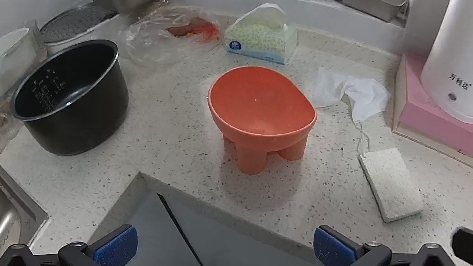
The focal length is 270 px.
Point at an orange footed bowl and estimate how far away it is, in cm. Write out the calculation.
Pixel: (261, 109)
Opposite edges: (240, 66), (287, 160)
Size in the image = sqrt((287 - 240)^2 + (160 - 66)^2) = 105 px
Physical size ≈ 14.4 cm
Depth = focal length * physical size / size in the image = 270 * 14.4 / 105 = 37.0 cm
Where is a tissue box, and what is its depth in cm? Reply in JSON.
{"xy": [261, 36], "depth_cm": 47.9}
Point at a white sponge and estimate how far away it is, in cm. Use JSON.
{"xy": [390, 189], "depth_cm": 31.2}
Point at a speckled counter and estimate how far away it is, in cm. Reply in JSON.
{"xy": [164, 139], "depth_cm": 40.8}
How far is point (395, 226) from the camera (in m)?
0.29
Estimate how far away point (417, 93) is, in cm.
33.8
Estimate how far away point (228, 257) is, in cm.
66.6
